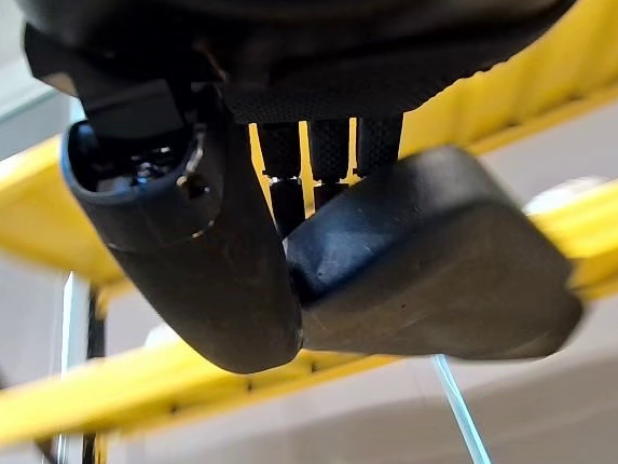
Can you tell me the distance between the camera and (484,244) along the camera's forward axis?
0.089 metres

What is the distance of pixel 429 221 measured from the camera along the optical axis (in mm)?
84

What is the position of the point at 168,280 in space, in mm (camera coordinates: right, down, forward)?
(-27, 9, 61)

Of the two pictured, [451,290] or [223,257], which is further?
[451,290]

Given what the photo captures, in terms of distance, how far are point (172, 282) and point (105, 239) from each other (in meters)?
0.014

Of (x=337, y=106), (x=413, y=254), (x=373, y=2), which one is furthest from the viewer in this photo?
(x=413, y=254)

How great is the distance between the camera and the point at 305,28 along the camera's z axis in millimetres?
46

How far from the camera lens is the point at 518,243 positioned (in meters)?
0.095

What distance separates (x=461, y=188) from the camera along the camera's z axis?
0.086 meters

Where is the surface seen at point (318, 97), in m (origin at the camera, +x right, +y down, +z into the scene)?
(0.002, -0.025, 0.061)

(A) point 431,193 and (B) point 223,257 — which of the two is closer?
(B) point 223,257

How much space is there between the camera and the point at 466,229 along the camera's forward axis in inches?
3.35

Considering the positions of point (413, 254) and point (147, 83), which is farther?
point (413, 254)

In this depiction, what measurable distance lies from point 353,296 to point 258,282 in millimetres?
31

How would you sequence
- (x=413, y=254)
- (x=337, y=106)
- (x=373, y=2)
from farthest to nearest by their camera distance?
(x=413, y=254) → (x=337, y=106) → (x=373, y=2)

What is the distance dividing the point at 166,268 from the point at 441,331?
0.311 ft

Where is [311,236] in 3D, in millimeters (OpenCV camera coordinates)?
(0, 2, 101)

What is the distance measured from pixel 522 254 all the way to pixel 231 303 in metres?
0.085

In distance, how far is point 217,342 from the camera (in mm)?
77

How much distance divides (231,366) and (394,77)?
7.9 cm

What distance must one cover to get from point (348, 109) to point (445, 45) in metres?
0.020

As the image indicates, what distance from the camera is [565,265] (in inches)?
4.39

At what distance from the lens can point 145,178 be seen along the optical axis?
0.167ft
